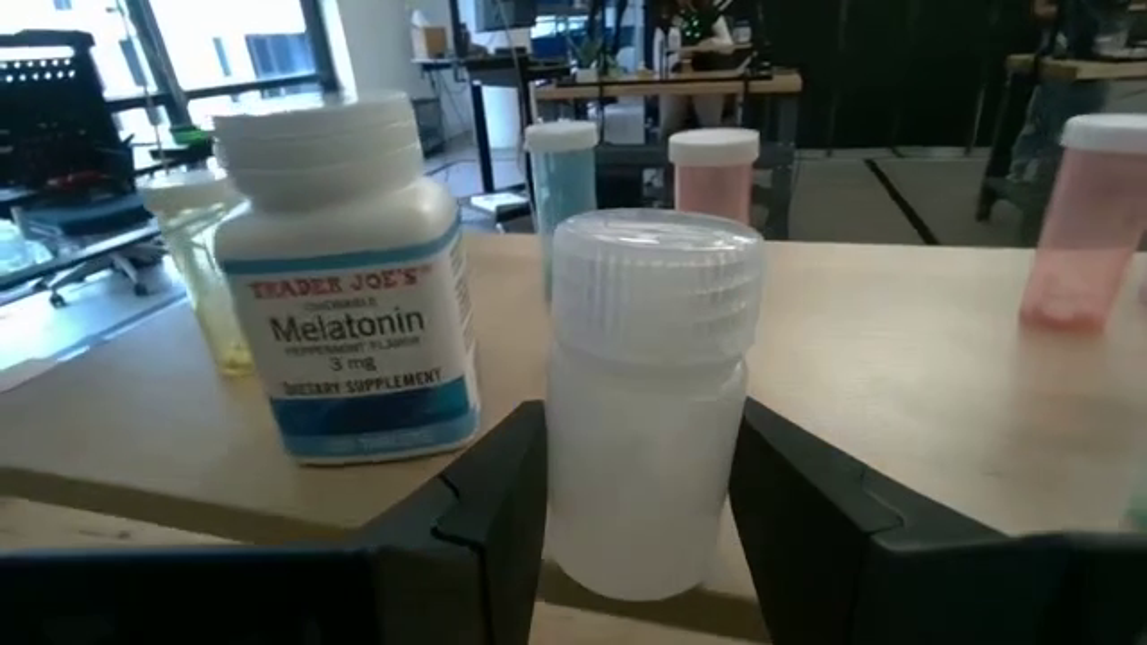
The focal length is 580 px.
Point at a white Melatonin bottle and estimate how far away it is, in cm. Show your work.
Position in the image: (350, 285)
Edge pixels: (231, 298), (465, 265)
Size in pixels = sqrt((465 - 231)**2 + (298 - 265)**2) = 236 px
Physical size ~ 5.0 cm
Distance = focal length * physical size / size in pixels = 580 * 5.0 / 236 = 12.3 cm
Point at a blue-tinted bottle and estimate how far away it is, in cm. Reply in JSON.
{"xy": [563, 171], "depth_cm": 21.1}
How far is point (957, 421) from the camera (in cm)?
14.6
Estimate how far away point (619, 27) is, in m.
3.182
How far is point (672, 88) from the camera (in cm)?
269.4
